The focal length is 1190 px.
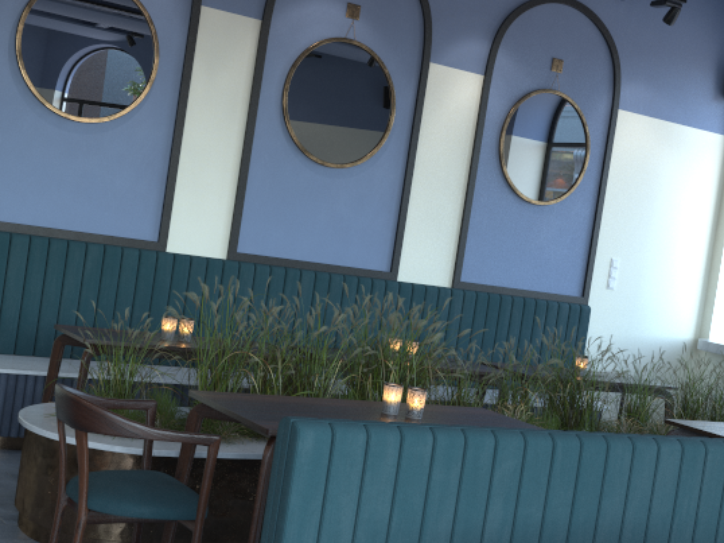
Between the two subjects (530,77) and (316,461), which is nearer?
(316,461)

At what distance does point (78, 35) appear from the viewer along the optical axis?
22.9 ft

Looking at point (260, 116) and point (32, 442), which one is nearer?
point (32, 442)

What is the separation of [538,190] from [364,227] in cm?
152

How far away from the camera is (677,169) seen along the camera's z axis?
31.4ft

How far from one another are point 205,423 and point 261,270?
2649 mm

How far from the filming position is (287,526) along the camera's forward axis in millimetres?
3113

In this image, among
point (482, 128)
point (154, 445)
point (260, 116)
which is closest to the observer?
point (154, 445)

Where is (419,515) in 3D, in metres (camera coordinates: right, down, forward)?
(0.16, 0.68, 3.33)

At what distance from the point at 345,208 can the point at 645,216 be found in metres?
2.76

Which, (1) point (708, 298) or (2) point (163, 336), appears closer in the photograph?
(2) point (163, 336)

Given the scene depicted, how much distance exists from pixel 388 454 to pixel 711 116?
286 inches

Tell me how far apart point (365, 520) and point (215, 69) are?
186 inches

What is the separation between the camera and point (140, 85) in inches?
283

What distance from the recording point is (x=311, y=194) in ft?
25.9

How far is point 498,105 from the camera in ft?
28.2

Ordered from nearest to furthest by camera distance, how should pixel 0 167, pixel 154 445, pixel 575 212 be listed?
pixel 154 445, pixel 0 167, pixel 575 212

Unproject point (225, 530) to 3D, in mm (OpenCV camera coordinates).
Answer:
(-575, 1088, 5032)

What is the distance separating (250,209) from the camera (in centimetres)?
767

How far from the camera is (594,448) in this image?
364 centimetres

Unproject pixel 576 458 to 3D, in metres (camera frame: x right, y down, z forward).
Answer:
(0.65, 0.57, 3.61)

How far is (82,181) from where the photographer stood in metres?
7.09

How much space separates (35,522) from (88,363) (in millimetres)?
1033
